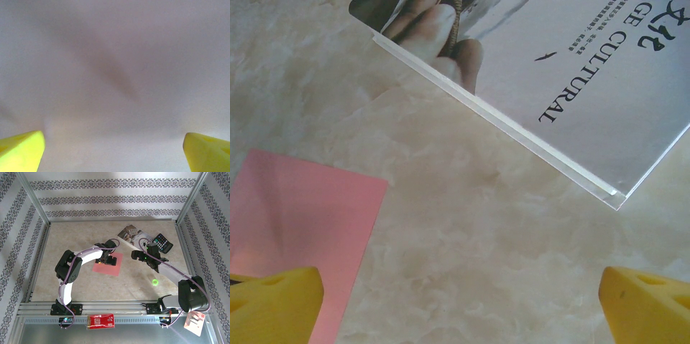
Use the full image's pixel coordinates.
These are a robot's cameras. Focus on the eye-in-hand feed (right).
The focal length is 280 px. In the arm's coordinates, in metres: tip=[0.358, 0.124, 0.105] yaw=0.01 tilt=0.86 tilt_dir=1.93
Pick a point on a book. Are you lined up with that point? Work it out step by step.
Book: pixel (553, 64)
Spot straight below the gripper: (518, 278)
Error right in the image ≈ 0.038 m
Error up in the image ≈ 0.118 m
Image right, in the arm's axes = (cos(yaw), sin(yaw)) = (cos(0.01), sin(0.01)) = (1.000, 0.010)
Image up, in the arm's axes = (-sin(yaw), cos(yaw)) = (-0.010, 1.000)
Move = error right · image right + error up · image up = 0.038 · (1.000, 0.010) + 0.118 · (-0.010, 1.000) = (0.037, 0.118) m
Goal = tip + move = (0.358, 0.124) + (0.037, 0.118) = (0.395, 0.242) m
Length of the move = √(0.037² + 0.118²) = 0.124 m
Lined up (within 0.02 m)? 0.124 ≥ 0.02, so no
